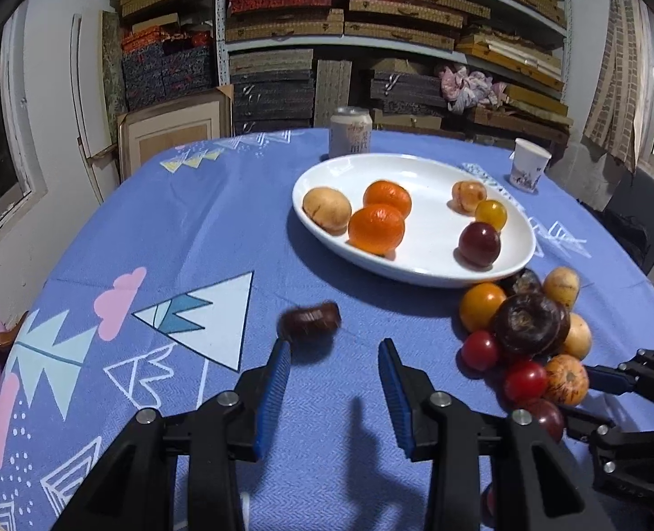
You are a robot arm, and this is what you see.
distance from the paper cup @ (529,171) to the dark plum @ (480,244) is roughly 0.314 m
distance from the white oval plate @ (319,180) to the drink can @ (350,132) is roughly 0.115 m
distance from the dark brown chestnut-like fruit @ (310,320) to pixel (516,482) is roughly 0.131 m
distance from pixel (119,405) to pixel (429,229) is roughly 0.314 m
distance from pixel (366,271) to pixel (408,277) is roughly 0.053 m
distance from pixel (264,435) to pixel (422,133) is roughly 1.471 m
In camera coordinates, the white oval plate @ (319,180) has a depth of 0.314 m.
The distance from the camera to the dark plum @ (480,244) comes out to 0.208 m.
